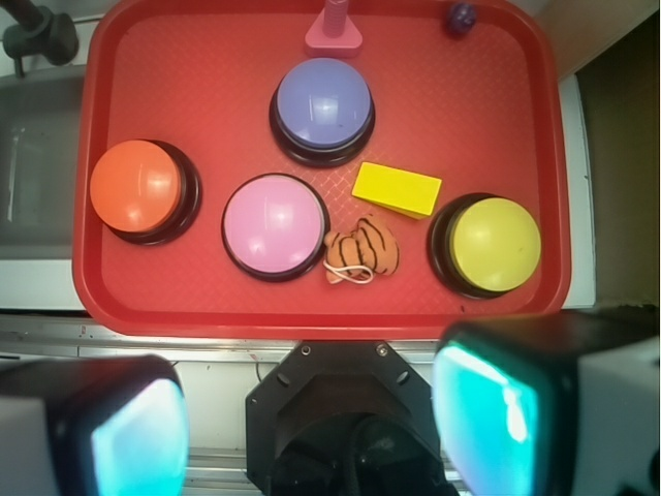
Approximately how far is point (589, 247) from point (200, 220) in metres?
0.36

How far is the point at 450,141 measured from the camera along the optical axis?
0.30 meters

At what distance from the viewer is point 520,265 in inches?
10.18

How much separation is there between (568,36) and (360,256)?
0.915ft

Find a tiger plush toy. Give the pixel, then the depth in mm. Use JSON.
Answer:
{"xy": [362, 249], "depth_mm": 259}

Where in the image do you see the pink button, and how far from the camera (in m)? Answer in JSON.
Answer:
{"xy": [276, 223], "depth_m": 0.261}

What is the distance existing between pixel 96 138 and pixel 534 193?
0.40 m

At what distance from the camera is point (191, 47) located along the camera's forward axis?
0.30 metres

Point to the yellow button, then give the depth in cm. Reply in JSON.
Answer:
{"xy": [494, 244], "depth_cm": 25.9}

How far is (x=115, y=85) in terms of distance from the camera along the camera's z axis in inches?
12.02

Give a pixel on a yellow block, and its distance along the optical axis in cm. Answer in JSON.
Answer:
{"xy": [398, 190], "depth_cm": 27.9}

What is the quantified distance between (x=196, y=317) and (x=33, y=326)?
174 mm

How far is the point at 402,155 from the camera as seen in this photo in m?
0.30

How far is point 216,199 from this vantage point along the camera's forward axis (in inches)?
11.70

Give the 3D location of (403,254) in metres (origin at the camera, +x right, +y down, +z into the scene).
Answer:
(0.078, 0.002, 0.296)

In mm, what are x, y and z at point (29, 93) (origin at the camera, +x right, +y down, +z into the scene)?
(-297, -167, 324)

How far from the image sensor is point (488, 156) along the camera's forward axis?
0.30m

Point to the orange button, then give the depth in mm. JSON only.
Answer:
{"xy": [137, 186], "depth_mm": 268}

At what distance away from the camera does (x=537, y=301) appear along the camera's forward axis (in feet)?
0.96
